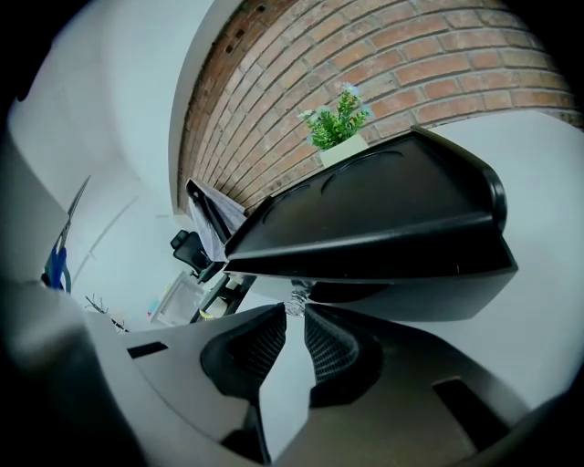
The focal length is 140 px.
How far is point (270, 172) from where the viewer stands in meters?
0.655

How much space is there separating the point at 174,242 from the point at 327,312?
8.773 feet

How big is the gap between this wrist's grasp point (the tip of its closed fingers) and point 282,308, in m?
0.008

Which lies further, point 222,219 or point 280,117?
point 222,219

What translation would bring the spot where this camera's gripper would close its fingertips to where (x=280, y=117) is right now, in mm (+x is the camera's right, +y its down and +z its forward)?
(-48, -499, 321)

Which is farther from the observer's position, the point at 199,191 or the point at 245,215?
the point at 245,215

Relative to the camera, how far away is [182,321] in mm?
1739

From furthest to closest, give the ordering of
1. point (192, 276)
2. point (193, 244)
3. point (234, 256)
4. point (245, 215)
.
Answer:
point (193, 244), point (192, 276), point (245, 215), point (234, 256)

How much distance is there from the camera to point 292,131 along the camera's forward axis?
0.458 m

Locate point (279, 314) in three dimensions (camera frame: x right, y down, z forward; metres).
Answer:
(-0.012, 0.061, 0.097)

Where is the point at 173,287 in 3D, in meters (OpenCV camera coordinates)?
(-1.612, 0.706, 1.415)

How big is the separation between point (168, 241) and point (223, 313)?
2.030m

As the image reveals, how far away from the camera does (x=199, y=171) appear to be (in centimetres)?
91.0

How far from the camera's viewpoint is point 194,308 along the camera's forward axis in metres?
1.956

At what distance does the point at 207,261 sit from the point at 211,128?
207.1 centimetres

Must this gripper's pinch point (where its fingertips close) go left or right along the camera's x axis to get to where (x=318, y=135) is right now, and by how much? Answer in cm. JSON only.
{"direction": "right", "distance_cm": 6.6}

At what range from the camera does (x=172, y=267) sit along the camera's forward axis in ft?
5.944

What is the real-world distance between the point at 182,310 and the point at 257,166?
2657 mm

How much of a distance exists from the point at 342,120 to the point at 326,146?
0.239 feet

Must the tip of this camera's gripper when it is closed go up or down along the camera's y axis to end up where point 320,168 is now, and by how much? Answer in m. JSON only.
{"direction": "up", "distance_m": 0.326}

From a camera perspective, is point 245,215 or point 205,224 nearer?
point 205,224

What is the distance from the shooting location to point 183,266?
6.355 feet

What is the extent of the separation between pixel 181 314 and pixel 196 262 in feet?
3.253

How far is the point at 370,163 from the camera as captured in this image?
11.4 centimetres

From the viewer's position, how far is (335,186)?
0.409ft

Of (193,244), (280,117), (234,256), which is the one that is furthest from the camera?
(193,244)

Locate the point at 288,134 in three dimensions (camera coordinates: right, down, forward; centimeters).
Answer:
(-2.4, -39.5, 47.1)
